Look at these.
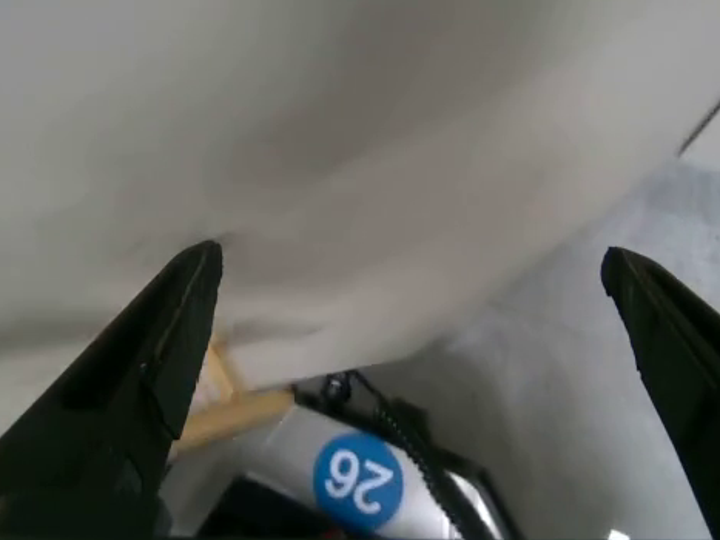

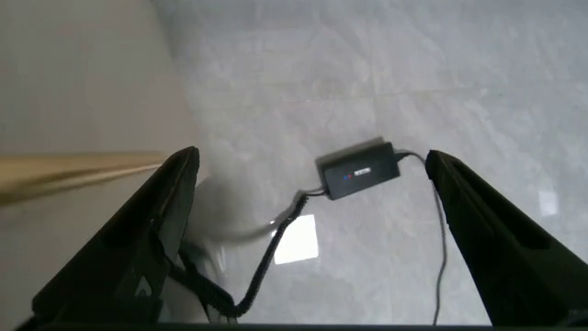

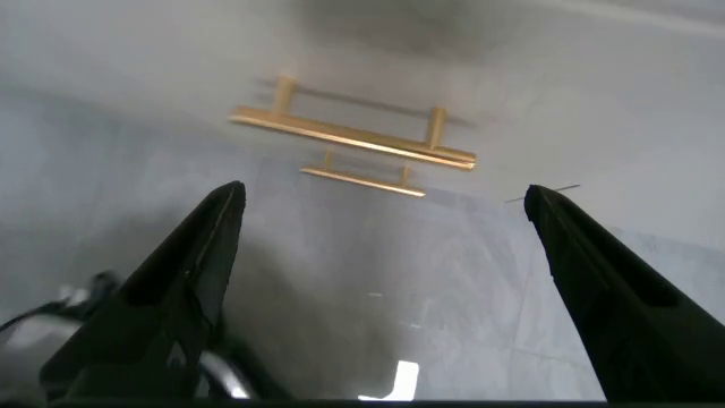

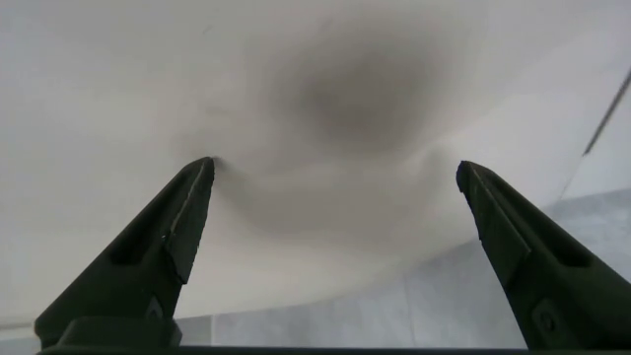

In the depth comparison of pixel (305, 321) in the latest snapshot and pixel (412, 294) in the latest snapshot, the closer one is pixel (412, 294) in the latest snapshot.
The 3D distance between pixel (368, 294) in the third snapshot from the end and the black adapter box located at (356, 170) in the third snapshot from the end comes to 0.386 m.
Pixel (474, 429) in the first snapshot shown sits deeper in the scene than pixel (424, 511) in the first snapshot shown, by 0.232 m.
